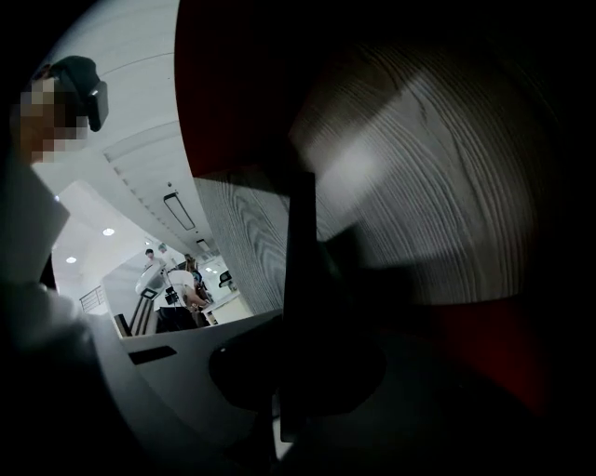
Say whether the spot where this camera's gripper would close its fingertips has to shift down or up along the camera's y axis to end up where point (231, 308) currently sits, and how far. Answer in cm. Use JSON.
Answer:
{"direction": "down", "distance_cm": 61.9}

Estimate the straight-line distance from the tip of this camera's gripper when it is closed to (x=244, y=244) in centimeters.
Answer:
9.1

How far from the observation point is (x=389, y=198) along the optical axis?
0.11 m

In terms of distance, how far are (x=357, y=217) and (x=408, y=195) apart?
0.06m

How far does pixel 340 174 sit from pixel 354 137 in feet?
0.13

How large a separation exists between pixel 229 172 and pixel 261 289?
0.16 meters

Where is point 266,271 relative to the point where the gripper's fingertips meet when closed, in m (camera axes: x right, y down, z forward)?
(-0.032, -0.014, 0.056)

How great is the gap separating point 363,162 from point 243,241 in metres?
0.15

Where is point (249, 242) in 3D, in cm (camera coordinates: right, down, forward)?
(-6.0, 0.5, 16.3)

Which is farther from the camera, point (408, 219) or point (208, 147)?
point (208, 147)

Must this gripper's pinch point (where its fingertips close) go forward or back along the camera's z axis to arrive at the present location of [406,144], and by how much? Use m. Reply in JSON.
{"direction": "back", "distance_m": 0.028}

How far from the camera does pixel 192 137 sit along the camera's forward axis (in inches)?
4.01

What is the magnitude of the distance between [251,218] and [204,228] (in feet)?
13.37

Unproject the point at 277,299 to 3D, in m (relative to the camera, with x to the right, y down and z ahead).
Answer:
(-0.027, 0.073, 0.157)

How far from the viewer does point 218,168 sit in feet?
0.54

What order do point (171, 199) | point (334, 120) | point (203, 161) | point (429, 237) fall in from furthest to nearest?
1. point (171, 199)
2. point (203, 161)
3. point (334, 120)
4. point (429, 237)

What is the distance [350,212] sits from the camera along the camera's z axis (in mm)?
148

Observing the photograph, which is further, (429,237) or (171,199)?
(171,199)

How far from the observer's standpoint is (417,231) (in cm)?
9.8

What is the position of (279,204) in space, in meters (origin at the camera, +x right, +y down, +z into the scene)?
(-0.028, -0.049, 0.198)

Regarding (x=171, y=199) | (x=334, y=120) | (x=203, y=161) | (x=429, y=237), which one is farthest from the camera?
(x=171, y=199)

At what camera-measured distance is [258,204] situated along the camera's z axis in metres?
0.18

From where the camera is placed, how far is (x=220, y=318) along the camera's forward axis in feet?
3.62

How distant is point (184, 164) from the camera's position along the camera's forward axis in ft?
5.00

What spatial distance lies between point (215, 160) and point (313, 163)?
0.405 ft

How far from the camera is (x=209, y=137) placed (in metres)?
0.11

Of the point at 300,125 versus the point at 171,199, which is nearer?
the point at 300,125
